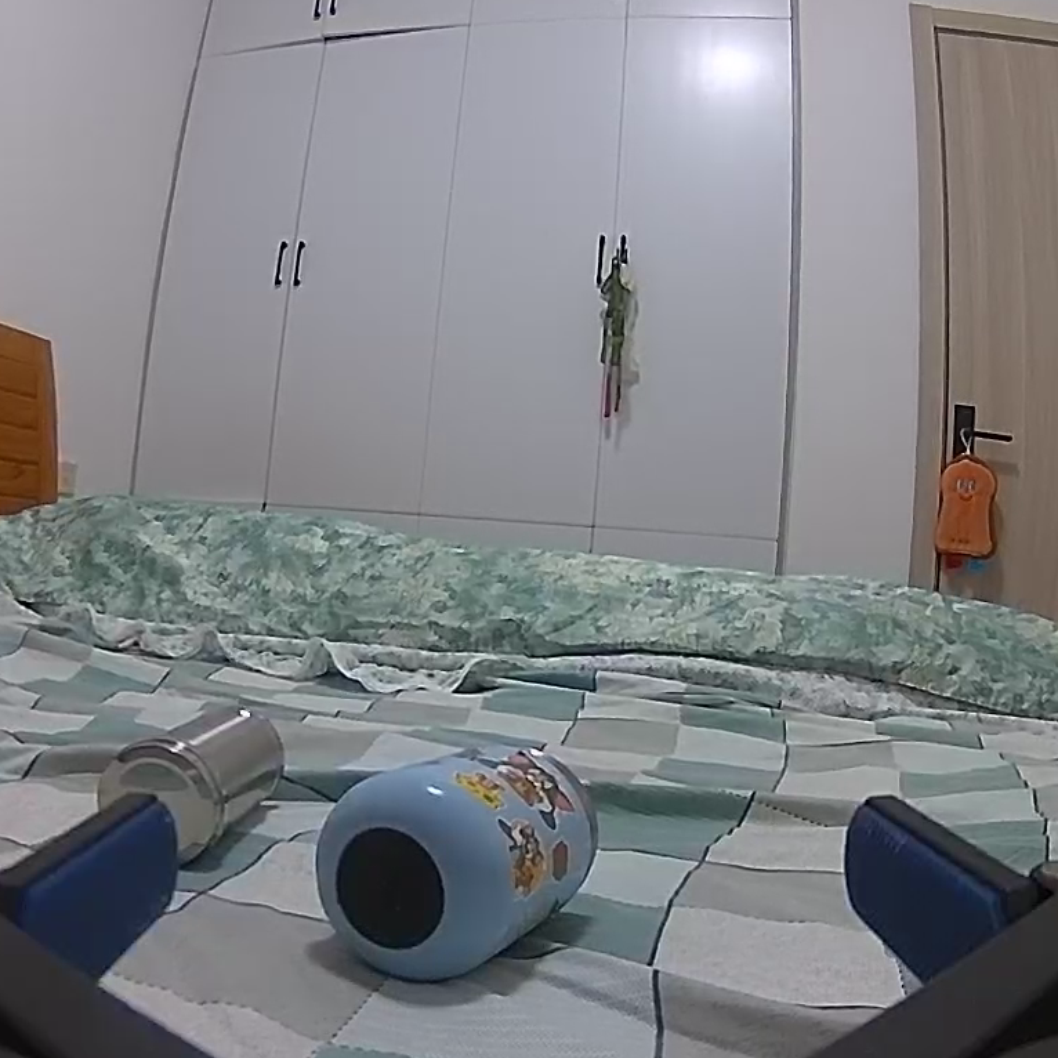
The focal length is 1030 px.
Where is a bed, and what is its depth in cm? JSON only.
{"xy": [790, 931], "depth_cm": 41.6}
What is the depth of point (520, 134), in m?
2.427
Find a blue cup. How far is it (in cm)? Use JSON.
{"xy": [455, 862], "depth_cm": 34.0}
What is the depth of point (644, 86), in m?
2.354
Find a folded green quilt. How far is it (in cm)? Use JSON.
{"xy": [514, 600], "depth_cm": 121.8}
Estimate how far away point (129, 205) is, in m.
2.506
